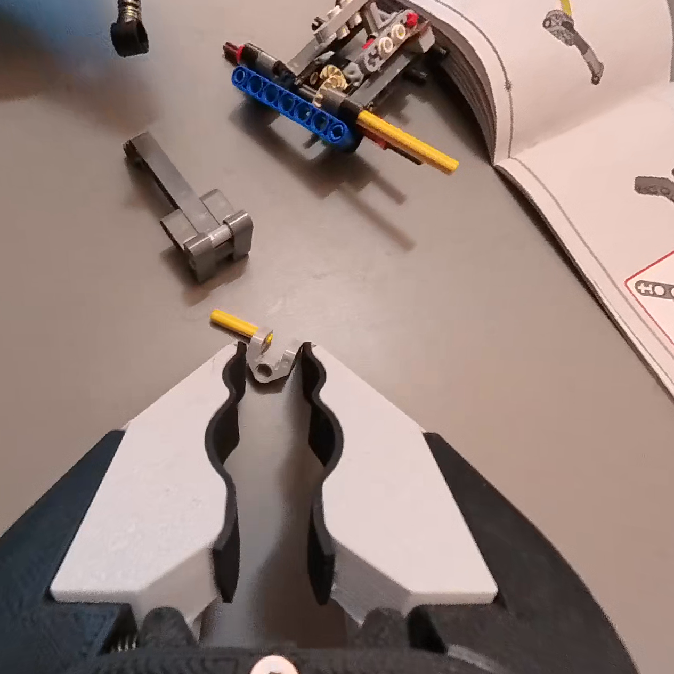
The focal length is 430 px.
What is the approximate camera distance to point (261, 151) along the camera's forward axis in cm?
18.6

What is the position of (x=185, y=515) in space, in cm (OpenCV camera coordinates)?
(-2.6, 3.1, 6.8)

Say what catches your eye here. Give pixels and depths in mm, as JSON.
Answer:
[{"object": "short yellow axle", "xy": [233, 323], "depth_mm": 152}, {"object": "partly built model", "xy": [333, 79], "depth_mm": 180}, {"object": "open instruction booklet", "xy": [566, 67], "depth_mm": 207}, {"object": "small light grey connector", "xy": [269, 364], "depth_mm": 149}]

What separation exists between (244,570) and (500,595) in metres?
0.091

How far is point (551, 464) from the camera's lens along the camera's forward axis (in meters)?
0.161

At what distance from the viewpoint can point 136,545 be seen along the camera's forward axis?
62 millimetres

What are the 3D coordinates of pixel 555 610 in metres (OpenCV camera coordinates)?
(0.030, 0.039, 0.062)

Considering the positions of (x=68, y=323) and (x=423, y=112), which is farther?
(x=423, y=112)

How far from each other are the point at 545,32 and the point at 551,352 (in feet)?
0.427

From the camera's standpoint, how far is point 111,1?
0.651 feet

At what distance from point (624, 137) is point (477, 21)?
0.262ft

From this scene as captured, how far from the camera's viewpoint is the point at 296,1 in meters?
0.219

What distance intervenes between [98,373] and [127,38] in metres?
0.102

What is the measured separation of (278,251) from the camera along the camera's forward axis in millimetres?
171

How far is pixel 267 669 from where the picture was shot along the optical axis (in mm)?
47

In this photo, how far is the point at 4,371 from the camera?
13.3 cm
